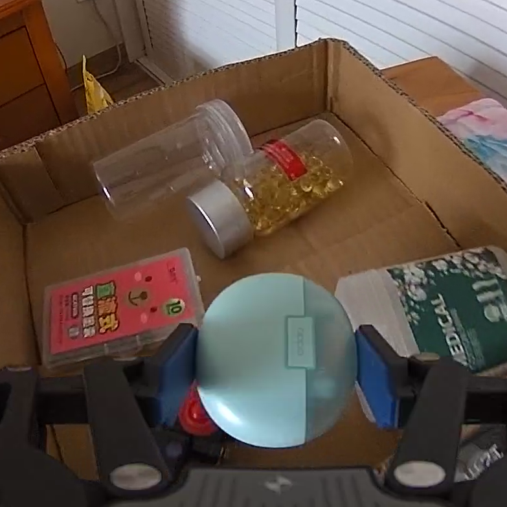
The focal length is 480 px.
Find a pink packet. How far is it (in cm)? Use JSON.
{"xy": [118, 313], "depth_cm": 23.3}
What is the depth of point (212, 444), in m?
0.182
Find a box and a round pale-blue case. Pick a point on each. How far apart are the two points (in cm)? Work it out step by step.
Box: pixel (389, 112), depth: about 28.7 cm
Round pale-blue case: pixel (276, 359), depth: about 13.0 cm
Offset in the image plane: about 12.6 cm
Depth offset = 28.7 - 13.0 = 15.7 cm
Distance = sqrt(offset in the image plane^2 + depth offset^2) = sqrt(12.6^2 + 15.7^2) = 20.1 cm
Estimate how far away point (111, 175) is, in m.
0.255
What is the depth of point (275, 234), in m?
0.280
